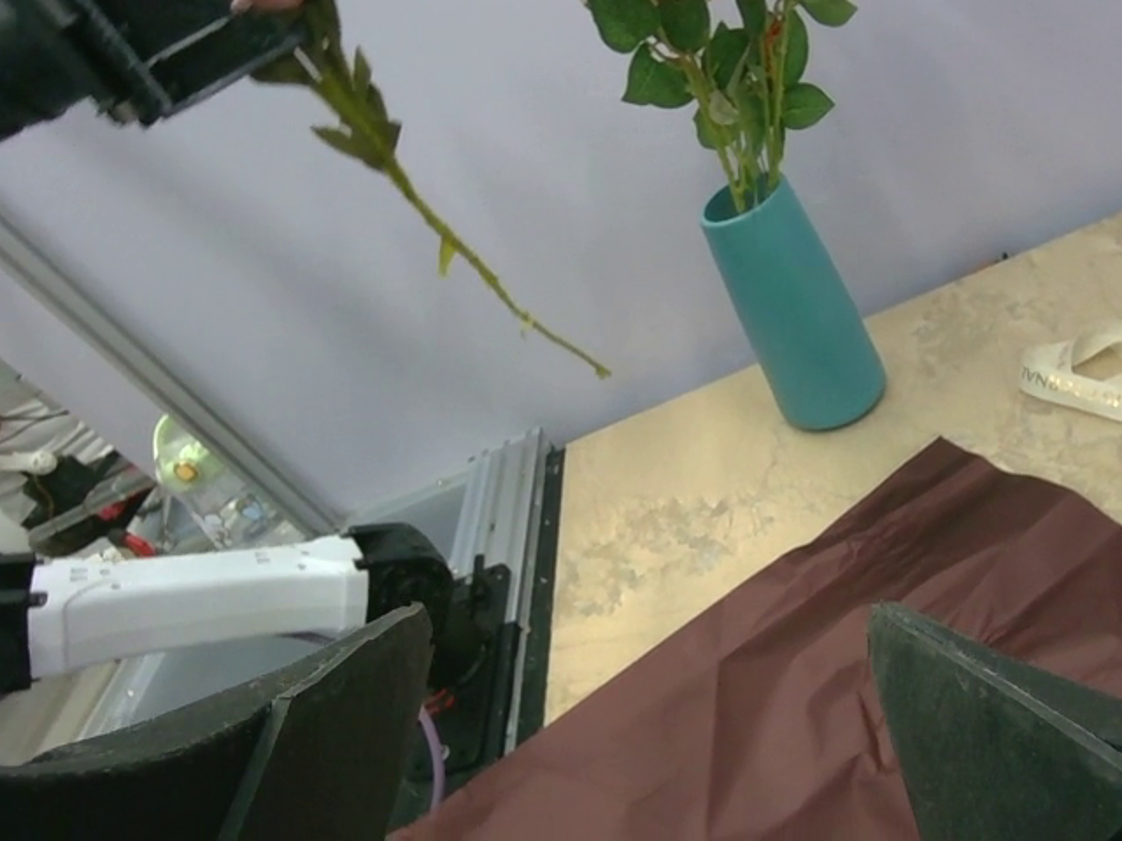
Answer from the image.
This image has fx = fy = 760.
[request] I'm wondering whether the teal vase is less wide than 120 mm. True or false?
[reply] True
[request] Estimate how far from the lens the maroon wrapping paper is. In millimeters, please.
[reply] 497 mm
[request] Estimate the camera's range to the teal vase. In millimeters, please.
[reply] 579 mm
